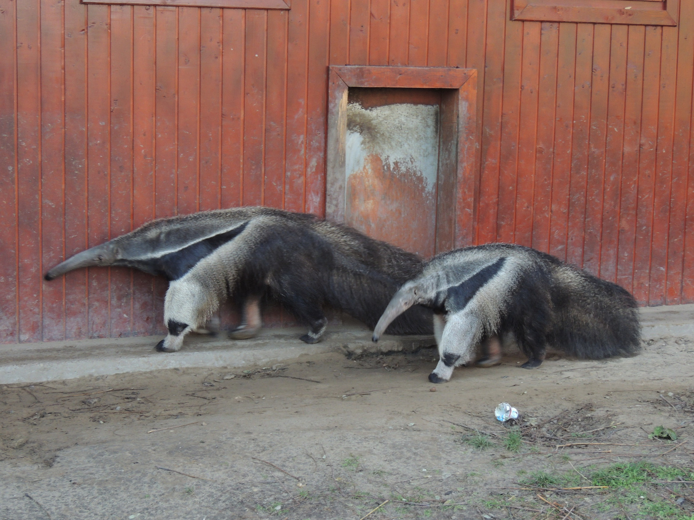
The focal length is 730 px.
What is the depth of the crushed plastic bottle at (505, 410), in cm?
488.3
